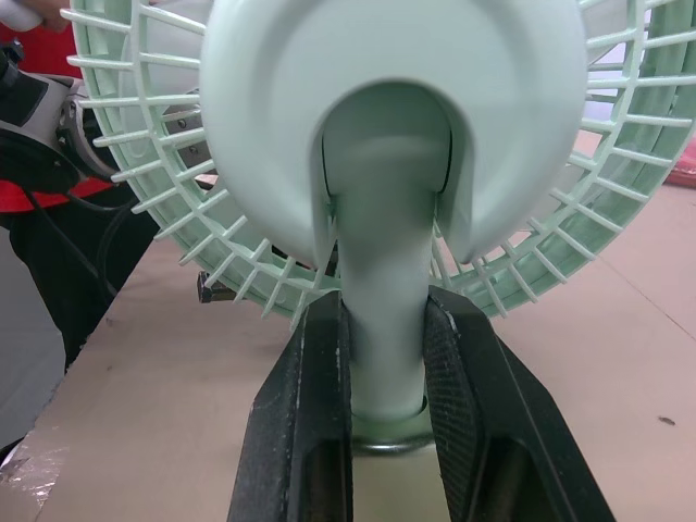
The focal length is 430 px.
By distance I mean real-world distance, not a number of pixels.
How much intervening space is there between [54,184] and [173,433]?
0.188 metres

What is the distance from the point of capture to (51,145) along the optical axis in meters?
0.270

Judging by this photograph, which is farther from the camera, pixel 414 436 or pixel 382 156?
pixel 414 436

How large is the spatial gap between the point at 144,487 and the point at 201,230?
15.5cm

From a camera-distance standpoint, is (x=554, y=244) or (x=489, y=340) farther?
(x=554, y=244)

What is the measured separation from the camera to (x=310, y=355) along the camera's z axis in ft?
0.219

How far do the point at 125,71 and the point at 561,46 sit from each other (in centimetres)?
9.0

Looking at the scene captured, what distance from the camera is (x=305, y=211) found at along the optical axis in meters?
0.062

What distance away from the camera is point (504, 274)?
0.360 feet

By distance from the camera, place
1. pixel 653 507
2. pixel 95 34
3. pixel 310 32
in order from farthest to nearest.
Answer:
pixel 653 507
pixel 95 34
pixel 310 32

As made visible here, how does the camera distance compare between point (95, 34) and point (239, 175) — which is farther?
point (95, 34)

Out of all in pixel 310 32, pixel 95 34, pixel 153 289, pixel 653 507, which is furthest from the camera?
pixel 153 289

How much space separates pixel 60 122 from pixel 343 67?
294 mm

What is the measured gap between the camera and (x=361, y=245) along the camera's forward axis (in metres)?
0.075

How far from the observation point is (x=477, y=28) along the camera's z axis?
0.054 m

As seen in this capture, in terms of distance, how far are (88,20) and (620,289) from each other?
0.344m

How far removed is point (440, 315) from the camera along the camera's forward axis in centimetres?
7.5

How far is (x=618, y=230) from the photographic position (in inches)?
3.97

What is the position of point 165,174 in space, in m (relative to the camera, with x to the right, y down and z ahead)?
(-0.044, -0.021, 0.103)

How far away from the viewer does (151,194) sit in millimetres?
103

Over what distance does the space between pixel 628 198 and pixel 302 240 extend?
0.266 feet

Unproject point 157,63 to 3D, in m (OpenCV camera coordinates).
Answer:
(-0.042, -0.044, 0.094)

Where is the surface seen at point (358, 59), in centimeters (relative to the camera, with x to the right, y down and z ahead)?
(0.1, -2.6, 5.5)
